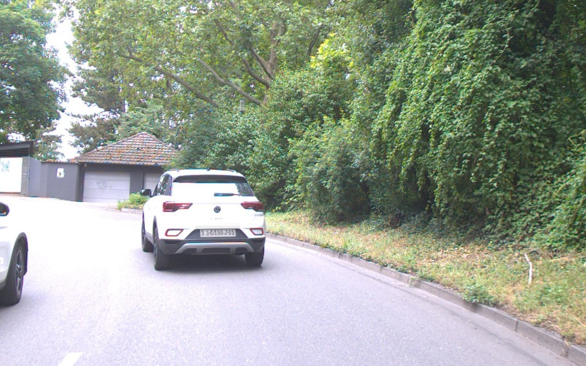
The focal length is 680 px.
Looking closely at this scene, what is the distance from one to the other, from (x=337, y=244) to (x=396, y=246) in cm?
157

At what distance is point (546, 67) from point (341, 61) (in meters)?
7.30

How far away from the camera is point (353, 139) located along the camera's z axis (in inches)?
540

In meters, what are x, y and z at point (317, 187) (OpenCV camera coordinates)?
(0.61, 0.11, 16.62)

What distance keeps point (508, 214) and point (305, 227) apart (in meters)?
5.97

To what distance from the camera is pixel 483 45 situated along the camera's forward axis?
1026 centimetres

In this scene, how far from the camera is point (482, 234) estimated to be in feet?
35.6

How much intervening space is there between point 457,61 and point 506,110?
44.4 inches

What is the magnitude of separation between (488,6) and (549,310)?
18.2 feet

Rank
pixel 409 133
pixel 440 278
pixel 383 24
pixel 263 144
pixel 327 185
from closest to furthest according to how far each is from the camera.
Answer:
pixel 440 278
pixel 409 133
pixel 383 24
pixel 327 185
pixel 263 144

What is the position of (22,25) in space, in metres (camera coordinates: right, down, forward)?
(-15.11, -8.38, 38.23)

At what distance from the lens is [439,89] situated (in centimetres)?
1081

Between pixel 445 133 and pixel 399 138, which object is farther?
pixel 399 138

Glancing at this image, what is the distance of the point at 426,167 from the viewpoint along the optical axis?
1159 cm

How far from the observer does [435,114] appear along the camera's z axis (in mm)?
10648

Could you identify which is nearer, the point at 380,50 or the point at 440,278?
the point at 440,278

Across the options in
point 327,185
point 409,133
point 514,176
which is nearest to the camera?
point 514,176

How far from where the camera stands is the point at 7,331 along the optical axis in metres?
6.80

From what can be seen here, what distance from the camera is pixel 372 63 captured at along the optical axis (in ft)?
45.6

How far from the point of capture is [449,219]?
38.6 ft

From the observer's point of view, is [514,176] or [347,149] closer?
[514,176]

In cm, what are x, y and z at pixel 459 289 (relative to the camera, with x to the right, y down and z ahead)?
(204, 124, 824)

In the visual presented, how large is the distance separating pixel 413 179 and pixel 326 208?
297cm
